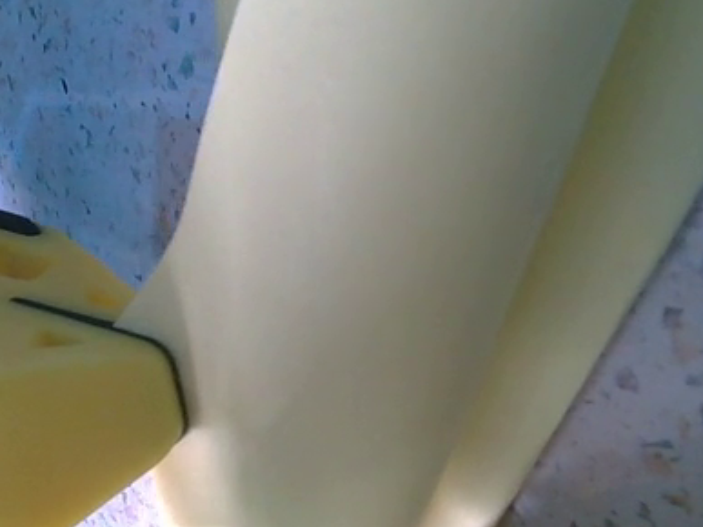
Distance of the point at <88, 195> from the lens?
The point at <88, 195> sits about 14.5 cm away.

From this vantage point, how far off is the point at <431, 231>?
The depth is 7.7 cm.

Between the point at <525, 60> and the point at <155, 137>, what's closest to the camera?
the point at <525, 60>

